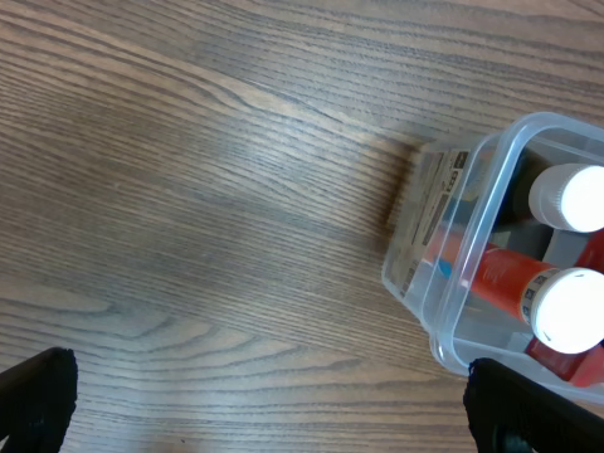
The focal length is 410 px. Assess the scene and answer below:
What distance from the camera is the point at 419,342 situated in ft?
1.04

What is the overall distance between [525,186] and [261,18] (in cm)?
17.7

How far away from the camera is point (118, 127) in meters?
0.24

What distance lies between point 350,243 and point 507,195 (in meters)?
0.11

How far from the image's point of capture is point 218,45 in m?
0.24

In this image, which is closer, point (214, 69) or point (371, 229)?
point (214, 69)

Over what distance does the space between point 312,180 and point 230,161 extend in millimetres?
56

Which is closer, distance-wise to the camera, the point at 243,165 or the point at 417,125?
the point at 243,165

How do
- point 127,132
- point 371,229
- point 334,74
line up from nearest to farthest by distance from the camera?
point 127,132 < point 334,74 < point 371,229

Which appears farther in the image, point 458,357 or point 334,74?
point 334,74

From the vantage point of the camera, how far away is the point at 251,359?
288mm

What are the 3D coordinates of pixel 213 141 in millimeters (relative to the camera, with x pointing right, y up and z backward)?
(-56, 54, -255)

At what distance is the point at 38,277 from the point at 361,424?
25.6cm

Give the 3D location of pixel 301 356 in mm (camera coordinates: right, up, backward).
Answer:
(-1, -95, -297)

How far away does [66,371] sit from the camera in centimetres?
8.7

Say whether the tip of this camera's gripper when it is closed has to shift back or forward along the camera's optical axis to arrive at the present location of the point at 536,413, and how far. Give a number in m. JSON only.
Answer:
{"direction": "back", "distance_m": 0.021}

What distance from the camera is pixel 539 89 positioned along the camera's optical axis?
300 millimetres

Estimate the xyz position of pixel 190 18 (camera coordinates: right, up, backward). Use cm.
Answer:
(-6.7, 12.4, -23.9)

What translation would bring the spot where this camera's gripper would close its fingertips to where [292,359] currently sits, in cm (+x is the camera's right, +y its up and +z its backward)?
(0.1, -6.2, -20.1)

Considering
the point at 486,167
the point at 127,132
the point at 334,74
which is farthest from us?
the point at 334,74

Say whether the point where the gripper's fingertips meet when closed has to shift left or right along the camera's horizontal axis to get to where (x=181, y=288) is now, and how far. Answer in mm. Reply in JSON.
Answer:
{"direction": "left", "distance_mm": 72}

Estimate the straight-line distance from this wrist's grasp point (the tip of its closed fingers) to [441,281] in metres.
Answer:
0.14

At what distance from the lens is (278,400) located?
0.30 metres

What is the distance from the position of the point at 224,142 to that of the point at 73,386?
0.19 m

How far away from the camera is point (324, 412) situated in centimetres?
31.0

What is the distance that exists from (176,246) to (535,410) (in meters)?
0.23

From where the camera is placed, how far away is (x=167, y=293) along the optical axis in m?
0.27
